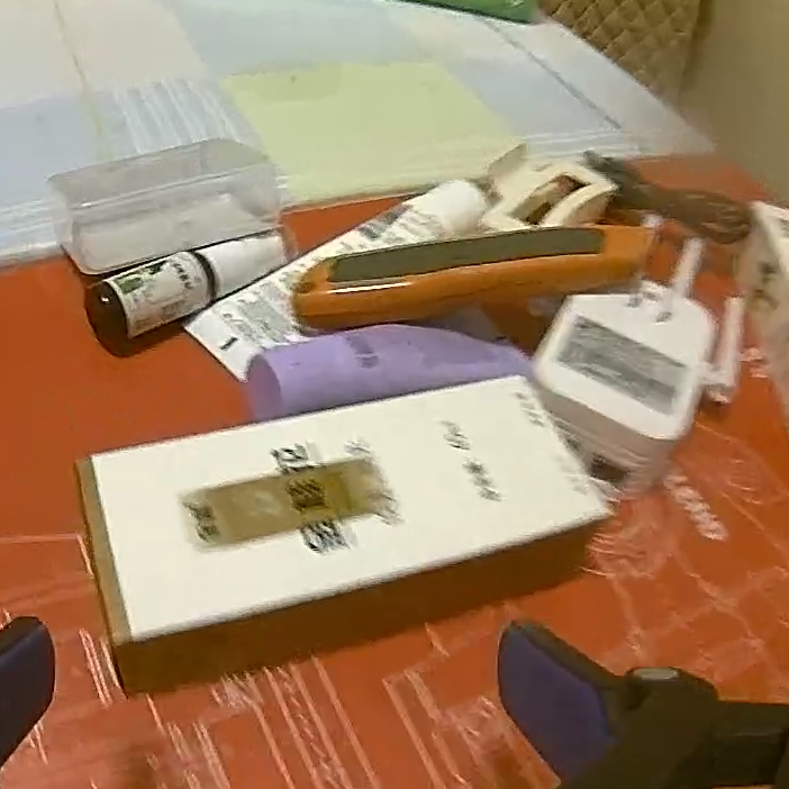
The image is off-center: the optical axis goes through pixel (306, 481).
How is the dark bottle positioned relative to the camera? Give its x, y, z in centimetres, where the axes are x right, y down, z forward.

-3.9, -5.1, 30.7

What translation vector, in centimetres, points from the camera to the white plug-in router? Axes: x right, y down, z forward.

11.8, -1.6, 27.1

Report the vector from the camera to the purple tube as three numbers in centimetres, with axes x right, y down, z forward.

2.9, -2.0, 27.8

